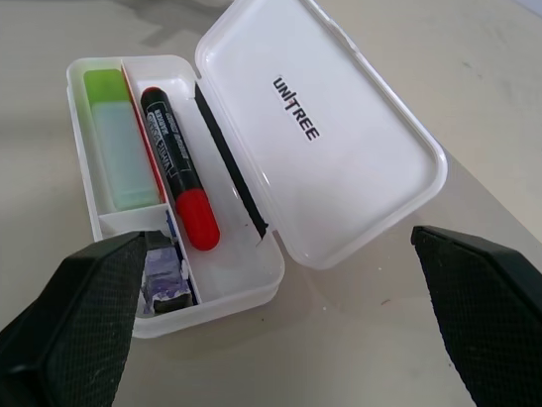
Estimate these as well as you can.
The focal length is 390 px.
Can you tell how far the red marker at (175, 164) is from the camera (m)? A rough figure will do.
The depth is 0.23 metres.
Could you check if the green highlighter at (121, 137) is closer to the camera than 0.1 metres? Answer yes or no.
no
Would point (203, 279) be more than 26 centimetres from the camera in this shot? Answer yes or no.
no
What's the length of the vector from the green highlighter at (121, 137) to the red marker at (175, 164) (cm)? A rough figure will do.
The distance is about 4 centimetres.
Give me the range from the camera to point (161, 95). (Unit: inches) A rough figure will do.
Approximately 10 inches.
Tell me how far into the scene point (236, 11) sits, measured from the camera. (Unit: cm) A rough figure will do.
Somewhere near 28 centimetres.
